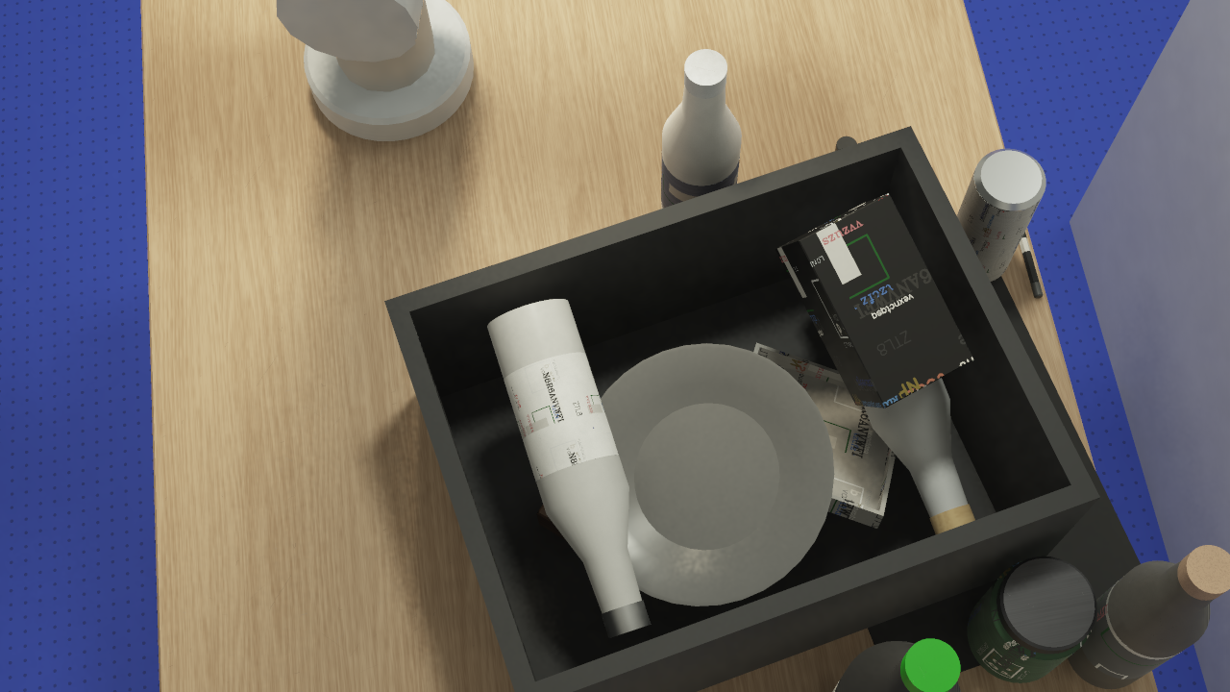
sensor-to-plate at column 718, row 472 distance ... 42.4 inches.
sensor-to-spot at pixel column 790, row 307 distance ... 48.7 inches.
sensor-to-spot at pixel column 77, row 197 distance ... 88.1 inches.
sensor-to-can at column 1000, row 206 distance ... 44.3 inches.
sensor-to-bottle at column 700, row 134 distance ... 43.7 inches.
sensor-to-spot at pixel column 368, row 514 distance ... 46.5 inches.
